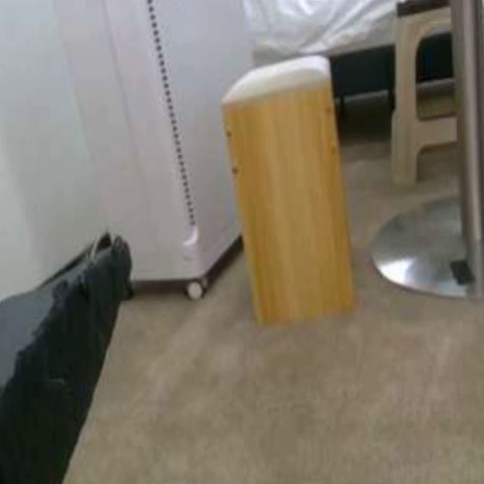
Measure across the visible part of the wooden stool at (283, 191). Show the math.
True size ≈ 22.3 cm
Opposite edges: (237, 197), (341, 184)
Size in pixels = √((341 - 237)² + (197 - 184)²) = 105 px
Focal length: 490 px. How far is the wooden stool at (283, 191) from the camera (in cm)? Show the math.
Depth = focal length · true size / size in pixels = 490 · 22.3 / 105 = 104.1 cm
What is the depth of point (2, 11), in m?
1.418
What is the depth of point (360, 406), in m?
0.838
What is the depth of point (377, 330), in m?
1.005
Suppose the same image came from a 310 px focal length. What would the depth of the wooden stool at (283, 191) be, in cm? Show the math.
Depth = focal length · true size / size in pixels = 310 · 22.3 / 105 = 65.8 cm
